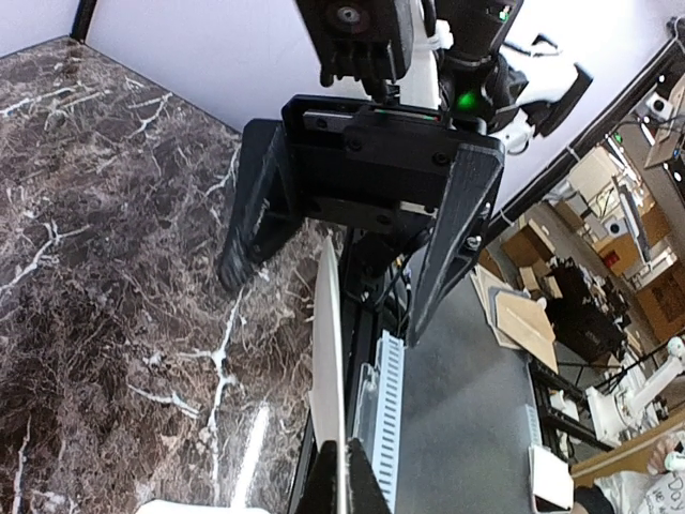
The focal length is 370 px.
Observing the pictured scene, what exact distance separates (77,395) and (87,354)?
0.040 meters

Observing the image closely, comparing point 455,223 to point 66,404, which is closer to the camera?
point 455,223

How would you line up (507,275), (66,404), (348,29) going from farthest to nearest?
1. (507,275)
2. (66,404)
3. (348,29)

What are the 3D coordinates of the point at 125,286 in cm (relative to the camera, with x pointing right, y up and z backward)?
(-21.3, -2.9, -33.6)

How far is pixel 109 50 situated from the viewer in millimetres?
616

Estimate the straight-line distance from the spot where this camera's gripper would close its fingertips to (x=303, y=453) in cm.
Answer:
28.5

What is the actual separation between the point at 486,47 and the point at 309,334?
0.359 m

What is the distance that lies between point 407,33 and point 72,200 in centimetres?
40.6

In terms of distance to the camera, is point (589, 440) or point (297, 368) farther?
point (589, 440)

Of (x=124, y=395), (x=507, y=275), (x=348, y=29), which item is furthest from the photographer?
(x=507, y=275)

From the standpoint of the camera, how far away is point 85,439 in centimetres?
22.7

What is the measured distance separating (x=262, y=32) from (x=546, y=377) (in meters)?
0.913

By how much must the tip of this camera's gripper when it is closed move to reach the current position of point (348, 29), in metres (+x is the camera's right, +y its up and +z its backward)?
(0.003, 0.136, -0.022)

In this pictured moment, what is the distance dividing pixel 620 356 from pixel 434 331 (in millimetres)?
4099

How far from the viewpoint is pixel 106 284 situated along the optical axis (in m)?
0.323

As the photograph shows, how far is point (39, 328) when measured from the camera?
9.99 inches

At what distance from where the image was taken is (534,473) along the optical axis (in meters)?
0.478

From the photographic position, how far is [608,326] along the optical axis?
280.0 centimetres

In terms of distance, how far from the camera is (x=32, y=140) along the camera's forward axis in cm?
35.3

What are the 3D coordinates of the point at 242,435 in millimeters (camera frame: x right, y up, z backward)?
(-86, -167, -314)

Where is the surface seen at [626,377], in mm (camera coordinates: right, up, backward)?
(2443, -991, -2271)

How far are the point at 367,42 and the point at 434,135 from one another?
49mm

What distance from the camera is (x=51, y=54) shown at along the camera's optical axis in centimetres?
46.2

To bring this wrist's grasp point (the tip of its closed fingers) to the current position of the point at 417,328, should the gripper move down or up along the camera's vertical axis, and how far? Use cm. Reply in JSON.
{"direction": "up", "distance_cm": 3.0}

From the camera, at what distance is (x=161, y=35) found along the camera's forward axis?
0.592 metres

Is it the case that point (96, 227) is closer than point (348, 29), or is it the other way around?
point (348, 29)

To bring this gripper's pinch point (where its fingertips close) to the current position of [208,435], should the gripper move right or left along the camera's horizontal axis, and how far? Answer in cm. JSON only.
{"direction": "left", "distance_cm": 11.7}
